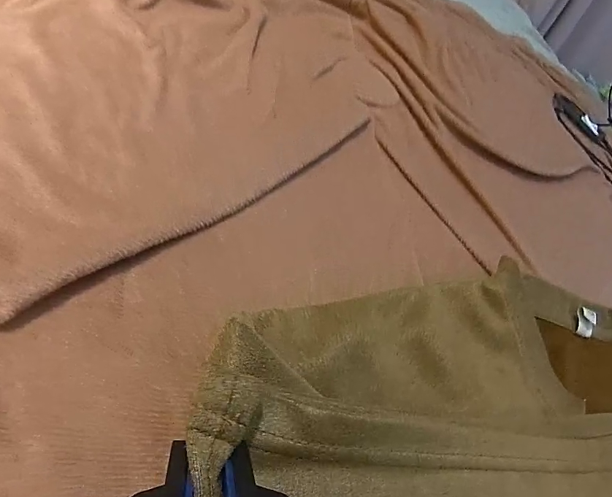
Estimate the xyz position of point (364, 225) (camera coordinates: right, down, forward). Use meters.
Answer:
(0.030, -0.012, 0.230)

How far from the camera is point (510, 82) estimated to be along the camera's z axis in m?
0.494

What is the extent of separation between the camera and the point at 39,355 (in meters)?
0.124

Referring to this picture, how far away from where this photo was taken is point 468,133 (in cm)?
34.6

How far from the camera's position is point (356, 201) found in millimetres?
240

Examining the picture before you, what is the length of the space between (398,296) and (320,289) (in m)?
0.035

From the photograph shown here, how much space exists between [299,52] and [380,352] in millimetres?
242

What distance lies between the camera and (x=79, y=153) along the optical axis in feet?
0.614

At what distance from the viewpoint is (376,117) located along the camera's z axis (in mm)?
309

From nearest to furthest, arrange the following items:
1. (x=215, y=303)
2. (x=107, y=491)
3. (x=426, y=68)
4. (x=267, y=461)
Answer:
(x=107, y=491), (x=267, y=461), (x=215, y=303), (x=426, y=68)

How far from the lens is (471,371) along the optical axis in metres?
0.187

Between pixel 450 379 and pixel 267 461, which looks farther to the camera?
pixel 450 379

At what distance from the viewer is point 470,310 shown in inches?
8.27

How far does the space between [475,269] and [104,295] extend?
0.203 m

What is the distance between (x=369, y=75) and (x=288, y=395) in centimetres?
28.0

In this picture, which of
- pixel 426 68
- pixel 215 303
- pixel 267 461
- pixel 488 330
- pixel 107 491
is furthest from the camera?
pixel 426 68

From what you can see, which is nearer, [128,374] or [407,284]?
[128,374]

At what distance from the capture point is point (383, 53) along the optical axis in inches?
14.51

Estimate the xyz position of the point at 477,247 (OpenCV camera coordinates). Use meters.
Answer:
(0.106, -0.004, 0.266)

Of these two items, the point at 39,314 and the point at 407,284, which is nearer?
the point at 39,314

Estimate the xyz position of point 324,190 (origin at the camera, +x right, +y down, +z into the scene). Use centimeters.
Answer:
(1.0, -3.0, 23.5)

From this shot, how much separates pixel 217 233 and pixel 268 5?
258 millimetres

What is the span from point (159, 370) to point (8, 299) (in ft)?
0.195
